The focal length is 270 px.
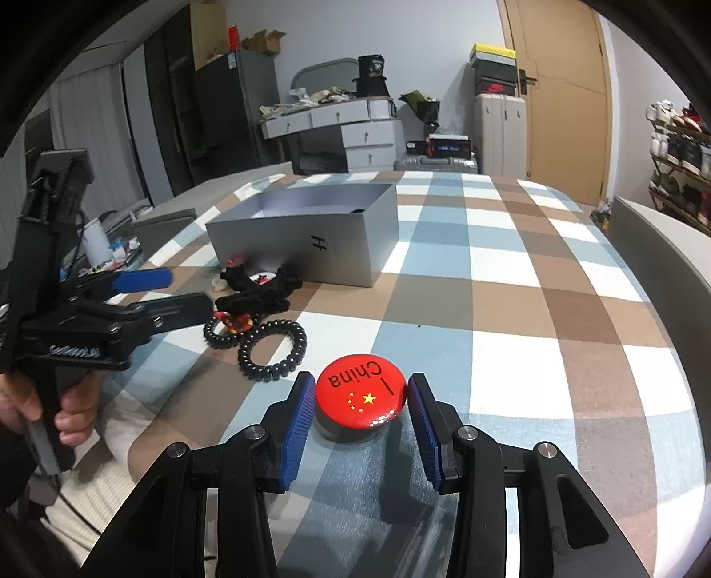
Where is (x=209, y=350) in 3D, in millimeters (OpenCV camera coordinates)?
(-122, 33, 191)

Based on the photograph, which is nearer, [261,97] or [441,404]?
[441,404]

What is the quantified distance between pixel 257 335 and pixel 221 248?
0.442ft

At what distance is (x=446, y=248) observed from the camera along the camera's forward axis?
0.880 ft

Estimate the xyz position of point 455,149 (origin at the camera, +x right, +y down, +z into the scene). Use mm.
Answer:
(497, -853, 1230)

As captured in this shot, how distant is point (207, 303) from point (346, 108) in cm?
177.7

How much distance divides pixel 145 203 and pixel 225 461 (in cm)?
203.1

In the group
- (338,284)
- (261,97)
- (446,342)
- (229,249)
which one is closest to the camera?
(446,342)

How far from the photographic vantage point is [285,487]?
6.5cm

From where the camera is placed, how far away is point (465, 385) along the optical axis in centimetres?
14.3

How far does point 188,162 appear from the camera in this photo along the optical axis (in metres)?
1.974

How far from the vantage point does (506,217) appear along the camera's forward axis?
0.324 metres

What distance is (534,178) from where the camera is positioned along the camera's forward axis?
1685 millimetres

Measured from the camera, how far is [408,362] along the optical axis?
163 millimetres

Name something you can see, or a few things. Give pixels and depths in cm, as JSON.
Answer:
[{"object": "table", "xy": [511, 276], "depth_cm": 21.9}, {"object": "round red badge", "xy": [361, 396], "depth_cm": 11.8}]

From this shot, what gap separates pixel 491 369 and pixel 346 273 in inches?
5.36

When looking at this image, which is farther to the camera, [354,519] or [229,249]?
[229,249]

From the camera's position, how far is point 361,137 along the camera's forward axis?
59.85 inches
